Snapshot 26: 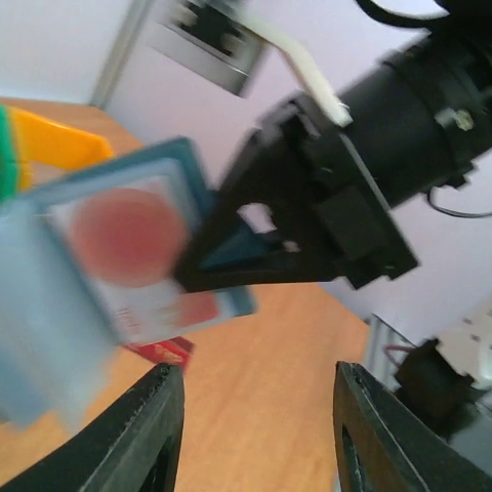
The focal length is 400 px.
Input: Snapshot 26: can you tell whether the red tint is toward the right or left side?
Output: left
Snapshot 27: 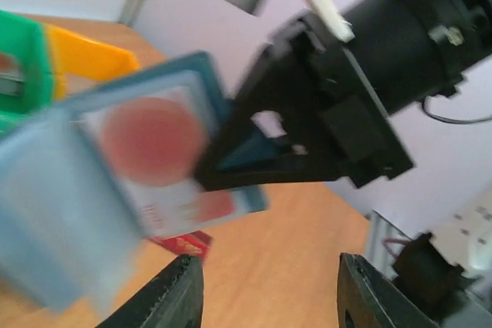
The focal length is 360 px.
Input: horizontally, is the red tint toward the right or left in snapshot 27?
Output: left
